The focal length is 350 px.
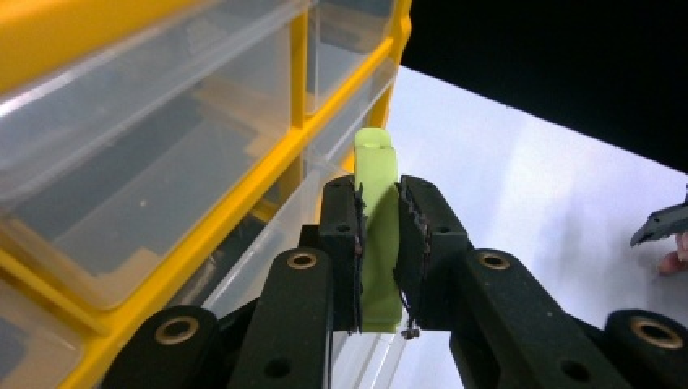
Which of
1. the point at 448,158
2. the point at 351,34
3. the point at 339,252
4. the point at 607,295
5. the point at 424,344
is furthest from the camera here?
the point at 448,158

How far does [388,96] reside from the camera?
0.292 metres

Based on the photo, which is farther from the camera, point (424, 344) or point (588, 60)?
point (588, 60)

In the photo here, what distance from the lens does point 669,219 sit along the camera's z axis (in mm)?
219

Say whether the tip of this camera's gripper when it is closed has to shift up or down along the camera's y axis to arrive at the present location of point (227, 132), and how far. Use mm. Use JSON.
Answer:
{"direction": "up", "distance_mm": 30}

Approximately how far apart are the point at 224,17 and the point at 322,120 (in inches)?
4.18

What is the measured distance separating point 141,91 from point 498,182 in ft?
1.092

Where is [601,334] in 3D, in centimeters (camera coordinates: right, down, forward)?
(4.5, 2.5, 6.1)

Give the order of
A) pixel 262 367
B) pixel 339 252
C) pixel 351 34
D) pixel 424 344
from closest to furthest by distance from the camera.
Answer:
pixel 262 367, pixel 339 252, pixel 351 34, pixel 424 344

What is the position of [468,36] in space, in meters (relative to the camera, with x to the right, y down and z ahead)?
(0.210, -0.263, 0.583)

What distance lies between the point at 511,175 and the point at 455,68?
0.348 meters

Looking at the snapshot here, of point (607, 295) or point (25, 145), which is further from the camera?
point (607, 295)

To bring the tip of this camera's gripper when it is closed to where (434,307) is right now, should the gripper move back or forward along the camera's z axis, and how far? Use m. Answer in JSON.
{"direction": "back", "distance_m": 0.034}

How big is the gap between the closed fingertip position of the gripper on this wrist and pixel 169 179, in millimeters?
68

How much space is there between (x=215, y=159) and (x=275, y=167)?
4.0cm

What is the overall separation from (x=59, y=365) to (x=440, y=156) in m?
0.328

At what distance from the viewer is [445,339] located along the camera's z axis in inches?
9.62

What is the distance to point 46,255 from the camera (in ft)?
0.287

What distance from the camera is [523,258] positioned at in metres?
0.294

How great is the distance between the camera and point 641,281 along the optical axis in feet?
0.961

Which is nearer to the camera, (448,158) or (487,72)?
(448,158)

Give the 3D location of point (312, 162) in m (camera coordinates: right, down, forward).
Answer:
(-0.017, -0.018, 0.198)

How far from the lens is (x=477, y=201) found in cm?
32.7

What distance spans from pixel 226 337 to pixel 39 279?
0.057m

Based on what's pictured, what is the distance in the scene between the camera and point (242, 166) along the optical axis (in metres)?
0.152

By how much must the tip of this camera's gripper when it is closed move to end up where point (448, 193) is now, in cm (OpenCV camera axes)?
(8.9, -0.7, 21.7)

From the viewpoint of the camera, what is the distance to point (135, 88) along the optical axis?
0.261 feet
